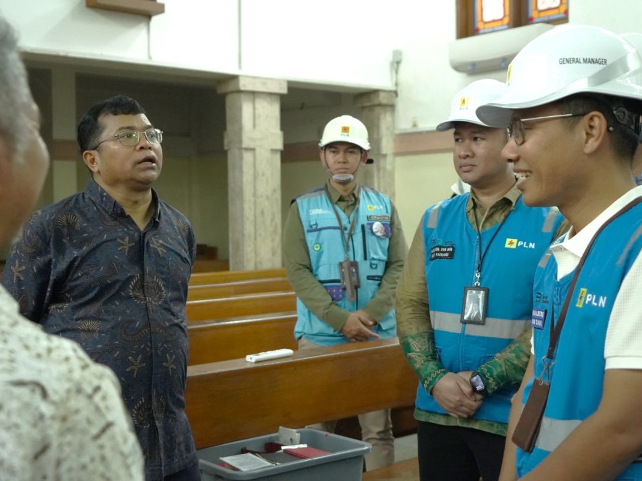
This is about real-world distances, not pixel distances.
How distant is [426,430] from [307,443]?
56 centimetres

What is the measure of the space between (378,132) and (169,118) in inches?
213

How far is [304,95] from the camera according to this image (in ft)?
37.2

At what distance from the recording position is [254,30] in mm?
8212

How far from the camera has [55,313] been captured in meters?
2.14

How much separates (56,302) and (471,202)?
121 cm

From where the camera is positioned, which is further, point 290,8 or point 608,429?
point 290,8

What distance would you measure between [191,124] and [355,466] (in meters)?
12.1

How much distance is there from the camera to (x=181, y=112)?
13.8 meters

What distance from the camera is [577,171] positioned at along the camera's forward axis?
1378 millimetres

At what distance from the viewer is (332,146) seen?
397cm

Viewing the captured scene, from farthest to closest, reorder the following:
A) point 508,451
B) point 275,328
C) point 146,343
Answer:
point 275,328, point 146,343, point 508,451

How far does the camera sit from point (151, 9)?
7219 mm

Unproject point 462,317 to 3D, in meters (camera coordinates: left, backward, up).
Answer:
(-0.40, -2.24, -0.22)

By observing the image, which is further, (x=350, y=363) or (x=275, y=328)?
(x=275, y=328)

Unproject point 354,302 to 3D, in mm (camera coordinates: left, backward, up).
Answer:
(-159, -3723, -290)

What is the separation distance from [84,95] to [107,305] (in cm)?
1098

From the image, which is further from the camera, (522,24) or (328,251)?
(522,24)

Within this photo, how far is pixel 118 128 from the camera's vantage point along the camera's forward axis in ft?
7.82

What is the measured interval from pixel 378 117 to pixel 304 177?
2.84 m

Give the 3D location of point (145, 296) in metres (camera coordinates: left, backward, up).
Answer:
(0.48, -2.18, -0.15)

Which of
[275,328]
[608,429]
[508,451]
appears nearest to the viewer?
[608,429]

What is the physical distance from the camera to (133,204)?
7.67 feet
